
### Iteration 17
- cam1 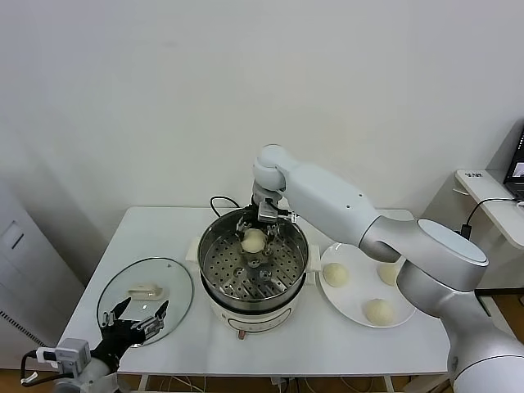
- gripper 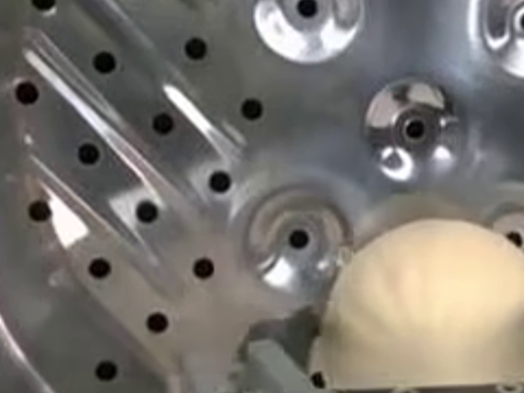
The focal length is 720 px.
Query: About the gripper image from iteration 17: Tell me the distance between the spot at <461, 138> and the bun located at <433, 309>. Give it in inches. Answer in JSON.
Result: {"result_in": 2.2}

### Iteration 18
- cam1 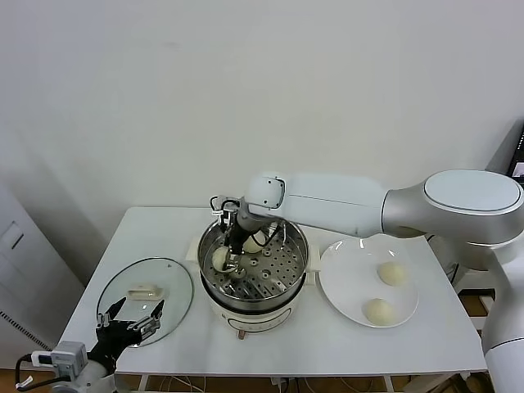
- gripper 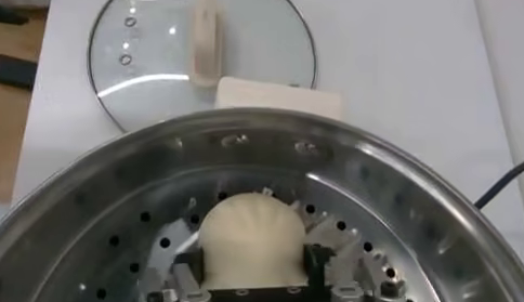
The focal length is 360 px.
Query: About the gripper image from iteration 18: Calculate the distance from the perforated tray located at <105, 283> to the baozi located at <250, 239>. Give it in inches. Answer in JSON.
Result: {"result_in": 4.0}
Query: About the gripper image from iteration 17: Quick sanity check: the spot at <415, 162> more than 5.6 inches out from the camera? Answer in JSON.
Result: {"result": true}
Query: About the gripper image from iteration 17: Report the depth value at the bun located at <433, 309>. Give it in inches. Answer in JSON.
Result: {"result_in": 8.6}
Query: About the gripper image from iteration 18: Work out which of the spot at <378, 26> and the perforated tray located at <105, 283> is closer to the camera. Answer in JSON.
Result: {"result": "perforated tray located at <105, 283>"}
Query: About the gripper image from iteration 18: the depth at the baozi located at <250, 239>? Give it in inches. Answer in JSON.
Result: {"result_in": 8.4}
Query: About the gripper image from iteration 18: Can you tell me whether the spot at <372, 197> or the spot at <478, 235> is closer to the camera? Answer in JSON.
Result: {"result": "spot at <478, 235>"}
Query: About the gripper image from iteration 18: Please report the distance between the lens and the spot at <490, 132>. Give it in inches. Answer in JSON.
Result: {"result_in": 18.3}
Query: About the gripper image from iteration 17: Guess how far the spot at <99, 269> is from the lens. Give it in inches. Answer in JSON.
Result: {"result_in": 9.5}
